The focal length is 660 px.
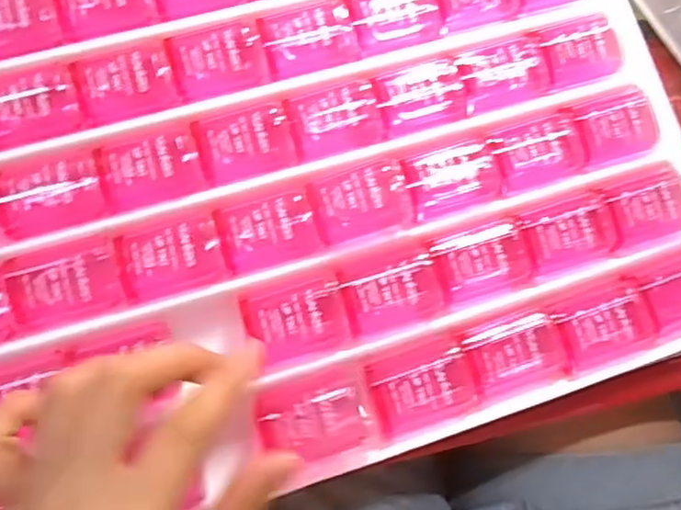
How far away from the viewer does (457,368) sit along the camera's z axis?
0.28 meters

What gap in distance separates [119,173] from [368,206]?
10.8 centimetres

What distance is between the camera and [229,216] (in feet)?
0.94

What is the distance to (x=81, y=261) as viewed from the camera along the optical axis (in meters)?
0.28

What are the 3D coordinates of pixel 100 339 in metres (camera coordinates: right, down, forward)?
(-0.098, 0.033, 0.276)

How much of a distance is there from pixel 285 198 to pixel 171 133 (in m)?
0.06

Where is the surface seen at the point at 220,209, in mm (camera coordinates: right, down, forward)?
(-52, -21, 287)

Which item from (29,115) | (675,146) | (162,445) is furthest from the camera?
(675,146)

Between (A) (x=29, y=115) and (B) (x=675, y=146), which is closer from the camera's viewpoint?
(A) (x=29, y=115)

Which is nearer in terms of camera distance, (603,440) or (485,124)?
(485,124)

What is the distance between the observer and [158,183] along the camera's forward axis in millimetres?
284

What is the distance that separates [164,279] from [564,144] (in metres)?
0.19

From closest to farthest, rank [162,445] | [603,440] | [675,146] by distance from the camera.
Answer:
[162,445]
[675,146]
[603,440]

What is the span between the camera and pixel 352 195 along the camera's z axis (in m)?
0.28

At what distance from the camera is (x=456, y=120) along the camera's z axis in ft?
1.00

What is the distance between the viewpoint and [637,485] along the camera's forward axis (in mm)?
395

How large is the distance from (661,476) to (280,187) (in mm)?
290

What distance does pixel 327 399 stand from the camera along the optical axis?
27.1cm

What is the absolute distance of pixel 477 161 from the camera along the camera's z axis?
0.30m

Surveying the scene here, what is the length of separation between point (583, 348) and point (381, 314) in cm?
8.9

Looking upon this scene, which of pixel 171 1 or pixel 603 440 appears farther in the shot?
pixel 603 440

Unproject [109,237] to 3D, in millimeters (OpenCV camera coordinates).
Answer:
(-98, -9, 282)

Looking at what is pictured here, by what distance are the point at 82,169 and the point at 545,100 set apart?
0.21m
